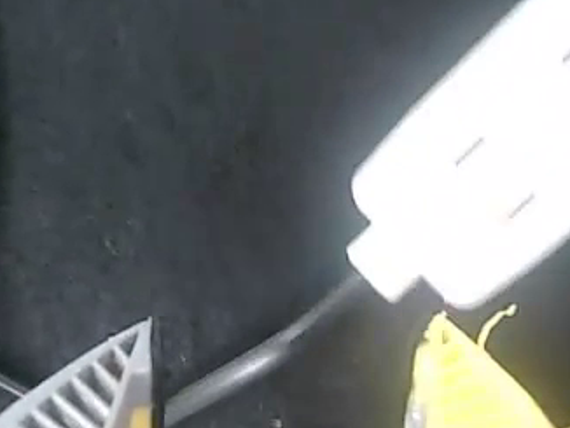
* **depth reading for the spot at pixel (x=558, y=338) (cm):** 15.1
* **nearest pick (the white outlet socket near (x=523, y=142), the spot at pixel (x=273, y=334)):** white outlet socket near (x=523, y=142)
* **camera-to-spot at pixel (x=200, y=173) distance (cm):** 14.9
* **measured depth of the spot at pixel (x=27, y=317) (cm):** 15.3
* **the spot at pixel (x=444, y=269) observed depth (cm):** 13.2
* **the spot at pixel (x=343, y=21) depth value (cm):** 14.6
* **sensor-to-spot at pixel (x=441, y=74) distance (cm):** 14.7
